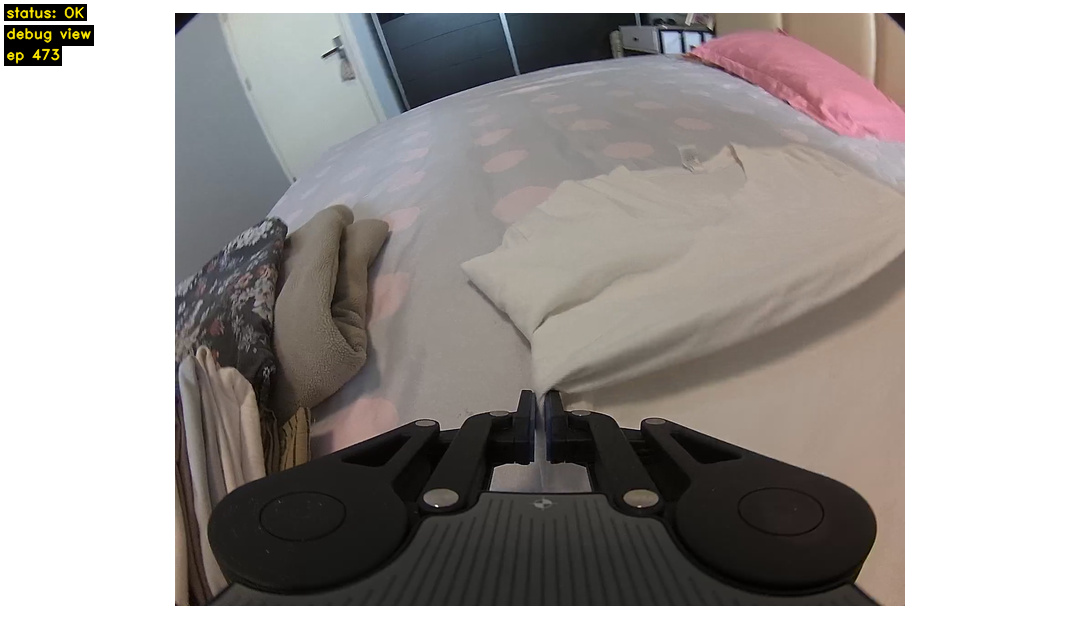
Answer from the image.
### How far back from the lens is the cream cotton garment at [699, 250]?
Around 22.4 centimetres.

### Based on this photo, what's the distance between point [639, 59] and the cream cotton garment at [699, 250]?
Around 130.2 centimetres.

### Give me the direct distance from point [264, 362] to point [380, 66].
Around 224.8 centimetres.

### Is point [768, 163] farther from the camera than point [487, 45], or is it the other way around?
Point [487, 45].

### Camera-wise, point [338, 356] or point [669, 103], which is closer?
Point [338, 356].

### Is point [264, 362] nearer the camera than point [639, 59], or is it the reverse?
Point [264, 362].

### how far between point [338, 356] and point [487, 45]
Around 227.1 centimetres.

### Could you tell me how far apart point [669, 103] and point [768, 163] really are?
Around 34.0 centimetres.

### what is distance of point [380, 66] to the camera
Around 152.3 centimetres.

